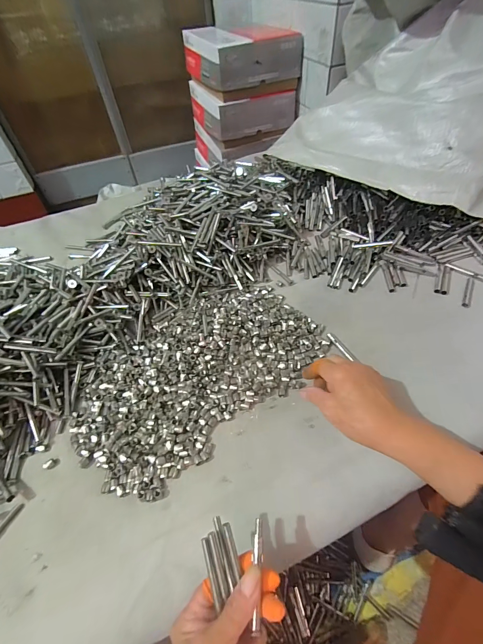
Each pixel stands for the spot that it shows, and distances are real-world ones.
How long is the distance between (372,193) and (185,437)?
585 millimetres

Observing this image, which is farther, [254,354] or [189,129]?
[189,129]

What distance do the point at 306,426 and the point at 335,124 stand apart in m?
0.638

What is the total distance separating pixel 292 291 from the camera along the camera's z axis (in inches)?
21.40

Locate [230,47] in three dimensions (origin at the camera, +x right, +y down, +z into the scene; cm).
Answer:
(-3.4, -81.5, 92.6)

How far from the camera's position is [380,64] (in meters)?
0.672

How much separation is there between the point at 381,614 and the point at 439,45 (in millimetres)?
1115

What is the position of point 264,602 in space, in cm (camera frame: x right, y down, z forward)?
(2.0, 23.8, 26.4)

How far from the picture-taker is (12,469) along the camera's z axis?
1.307 ft

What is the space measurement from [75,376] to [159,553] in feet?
0.872

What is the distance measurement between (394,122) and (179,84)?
3.774ft

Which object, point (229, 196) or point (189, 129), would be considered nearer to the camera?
point (229, 196)

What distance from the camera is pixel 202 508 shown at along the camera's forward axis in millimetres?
354

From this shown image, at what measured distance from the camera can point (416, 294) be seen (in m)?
0.508

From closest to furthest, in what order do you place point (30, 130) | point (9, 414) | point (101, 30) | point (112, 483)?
point (112, 483)
point (9, 414)
point (101, 30)
point (30, 130)

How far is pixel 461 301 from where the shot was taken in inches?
19.30

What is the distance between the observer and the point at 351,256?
56.7cm

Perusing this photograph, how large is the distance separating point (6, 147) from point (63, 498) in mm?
1419

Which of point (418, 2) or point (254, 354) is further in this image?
point (418, 2)

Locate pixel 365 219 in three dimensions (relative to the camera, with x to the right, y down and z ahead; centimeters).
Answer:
(24.8, -20.5, 62.2)

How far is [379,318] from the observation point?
0.487 meters

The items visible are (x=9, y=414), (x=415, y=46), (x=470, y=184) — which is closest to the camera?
(x=9, y=414)

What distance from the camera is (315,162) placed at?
65.1 cm
